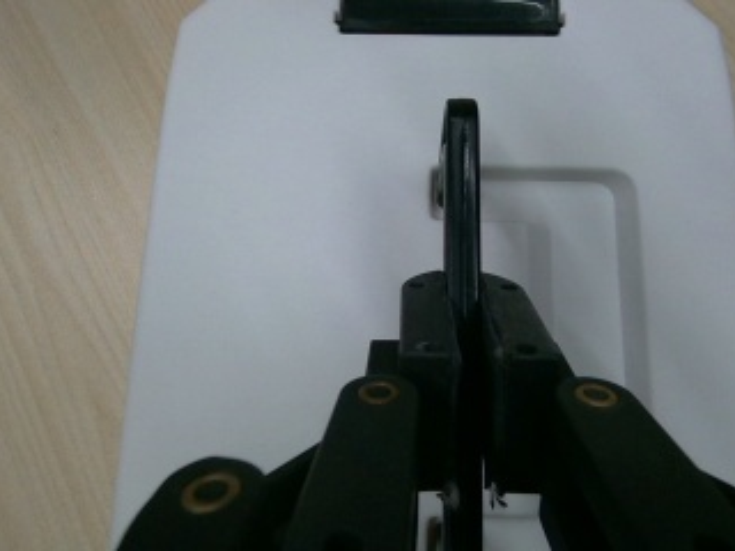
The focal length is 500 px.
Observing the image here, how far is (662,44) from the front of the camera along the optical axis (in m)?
0.147

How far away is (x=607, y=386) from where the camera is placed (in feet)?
0.227

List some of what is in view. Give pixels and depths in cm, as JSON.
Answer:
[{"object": "upright handle", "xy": [462, 196], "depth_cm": 9.4}, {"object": "lid", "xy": [267, 230], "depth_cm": 14.3}]

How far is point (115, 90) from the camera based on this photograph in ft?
0.620

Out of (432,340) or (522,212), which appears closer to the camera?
(432,340)

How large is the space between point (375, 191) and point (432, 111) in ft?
0.091

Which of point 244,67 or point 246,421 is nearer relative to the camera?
point 246,421

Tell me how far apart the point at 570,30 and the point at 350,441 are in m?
0.143

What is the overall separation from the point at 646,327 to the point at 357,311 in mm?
79

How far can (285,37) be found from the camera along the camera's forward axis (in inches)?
6.11

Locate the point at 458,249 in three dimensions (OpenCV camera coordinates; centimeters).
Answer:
(1.7, -0.5, 9.3)

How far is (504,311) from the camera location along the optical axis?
8.6 cm

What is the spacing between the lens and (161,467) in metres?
0.118

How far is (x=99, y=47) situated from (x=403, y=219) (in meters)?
0.141

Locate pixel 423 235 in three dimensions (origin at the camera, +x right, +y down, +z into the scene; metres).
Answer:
(0.015, -0.011, 0.131)

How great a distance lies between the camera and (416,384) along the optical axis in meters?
0.075

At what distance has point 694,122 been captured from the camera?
0.142 metres

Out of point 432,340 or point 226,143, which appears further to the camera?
point 226,143
